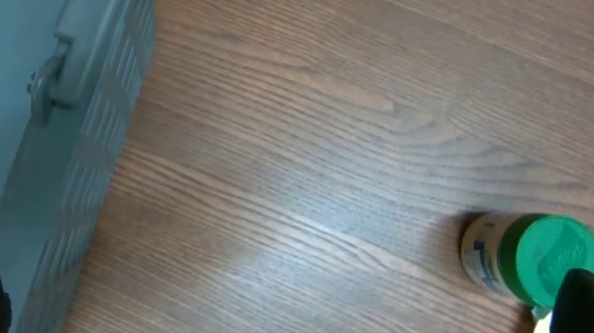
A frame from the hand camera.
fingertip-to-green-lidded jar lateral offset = 156 mm right
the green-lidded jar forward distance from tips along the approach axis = 158 mm
